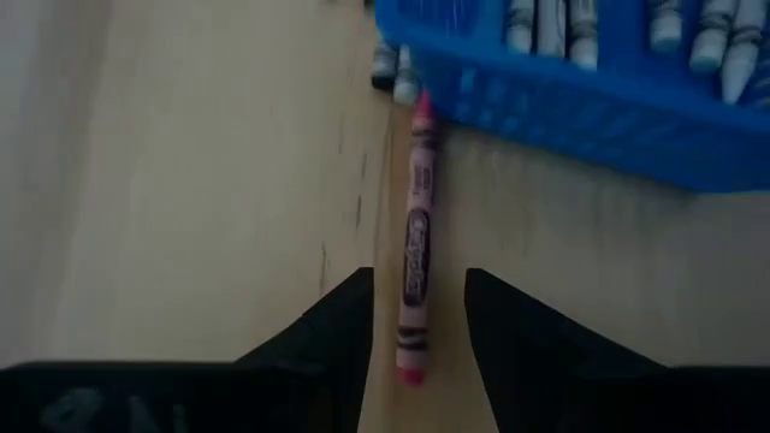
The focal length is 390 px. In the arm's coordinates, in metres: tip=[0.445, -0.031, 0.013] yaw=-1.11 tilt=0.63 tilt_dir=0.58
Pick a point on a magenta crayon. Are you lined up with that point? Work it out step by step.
Magenta crayon: pixel (414, 229)
Where the gripper would land if it went straight down: (423, 289)
Gap right in the picture ~ -0.002 m
Gap up in the picture ~ 0.018 m
Picture right, in the arm's axes = (cos(yaw), sin(yaw)) = (cos(-1.11), sin(-1.11)) = (0.445, -0.896)
Picture up, in the arm's axes = (-sin(yaw), cos(yaw)) = (0.896, 0.445)
Move = gap right * picture right + gap up * picture up = -0.002 * (0.445, -0.896) + 0.018 * (0.896, 0.445) = (0.015, 0.010) m
New position = tip + move = (0.445, -0.031) + (0.015, 0.010) = (0.460, -0.021) m
Distance to move = sqrt(0.015**2 + 0.010**2) = 0.018 m
Lined up (within 0.02 m)? 0.018 < 0.02, so yes
